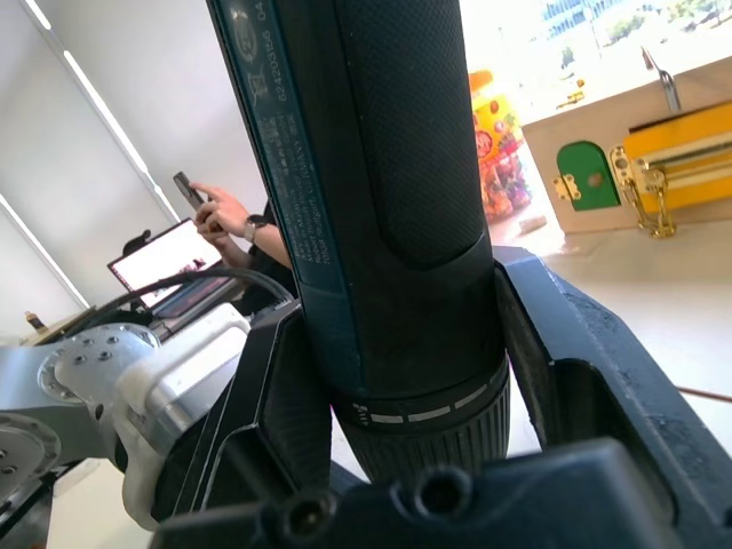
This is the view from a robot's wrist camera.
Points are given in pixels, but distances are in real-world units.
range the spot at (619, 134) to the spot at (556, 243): 12.1 cm
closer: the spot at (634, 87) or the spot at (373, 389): the spot at (373, 389)
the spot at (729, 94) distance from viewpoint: 29.7 cm
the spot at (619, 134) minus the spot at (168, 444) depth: 19.2 cm
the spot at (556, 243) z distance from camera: 44.5 cm
